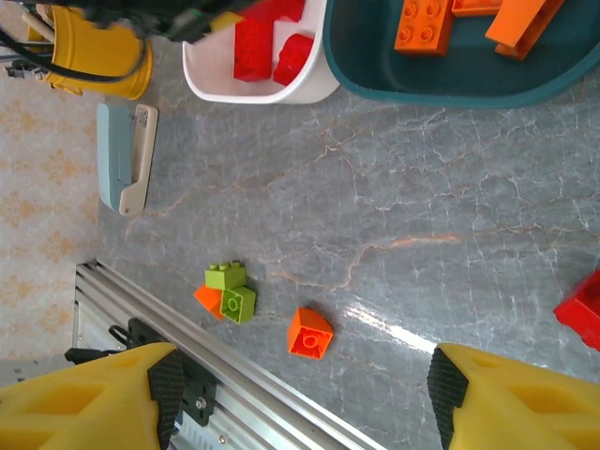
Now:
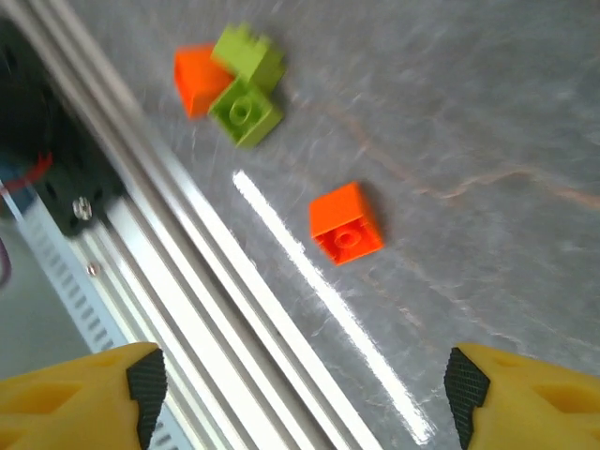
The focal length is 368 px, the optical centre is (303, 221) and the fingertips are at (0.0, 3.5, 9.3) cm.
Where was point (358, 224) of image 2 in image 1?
[306, 329]
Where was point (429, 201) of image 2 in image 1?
[341, 291]
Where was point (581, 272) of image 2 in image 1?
[433, 282]
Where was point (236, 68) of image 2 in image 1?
[218, 286]
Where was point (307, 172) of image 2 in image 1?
[283, 314]
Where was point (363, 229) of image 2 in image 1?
[311, 330]
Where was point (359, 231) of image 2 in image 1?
[311, 333]
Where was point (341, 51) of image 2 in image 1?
[260, 242]
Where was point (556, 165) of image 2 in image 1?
[379, 233]
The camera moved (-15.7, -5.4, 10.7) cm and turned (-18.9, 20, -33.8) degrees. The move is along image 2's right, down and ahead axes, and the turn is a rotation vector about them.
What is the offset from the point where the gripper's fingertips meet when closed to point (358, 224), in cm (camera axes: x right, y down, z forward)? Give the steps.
Same point in image 1: (306, 329)
Lens distortion: small
Without the rotation = (306, 329) rotated by (18.9, -20, 33.8) degrees = (152, 158)
Disparity in x = 152 − 358 = -206 px
Pixels from centre = 152 − 303 = -151 px
Depth = (focal length × move right − pixels from centre × move ahead) / disparity = (368 × (-15.7) − (-151) × 10.7) / (-206) = (-5777.6 − (-1615.7)) / (-206) = -4161.9 / (-206) = 20.2 cm
Right of the camera = (x − centre x) × depth / focal length = (358 − 303) × 20.2 / 368 = 3.0 cm
Down from the camera = (y − centre y) × depth / focal length = (224 − 221) × 20.2 / 368 = 0.2 cm
Offset = (right, down, depth) − fingertips = (3.0, 0.2, 20.2) − (0.0, 3.5, 9.3) = (3.0, -3.3, 10.9) cm
Is that point where the fingertips would close? no
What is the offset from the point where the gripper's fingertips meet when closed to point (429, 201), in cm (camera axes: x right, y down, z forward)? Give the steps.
Same point in image 1: (341, 291)
Lens distortion: small
Without the rotation = (341, 291) rotated by (18.9, -20, 33.8) degrees = (206, 146)
Disparity in x = 206 − 429 = -223 px
Pixels from centre = 206 − 303 = -97 px
Depth = (focal length × move right − pixels from centre × move ahead) / disparity = (368 × (-15.7) − (-97) × 10.7) / (-223) = (-5777.6 − (-1037.9)) / (-223) = -4739.7 / (-223) = 21.3 cm
Right of the camera = (x − centre x) × depth / focal length = (429 − 303) × 21.3 / 368 = 7.3 cm
Down from the camera = (y − centre y) × depth / focal length = (201 − 221) × 21.3 / 368 = -1.2 cm
Offset = (right, down, depth) − fingertips = (7.3, -1.2, 21.3) − (0.0, 3.5, 9.3) = (7.3, -4.7, 12.0) cm
Is that point where the fingertips would close? no
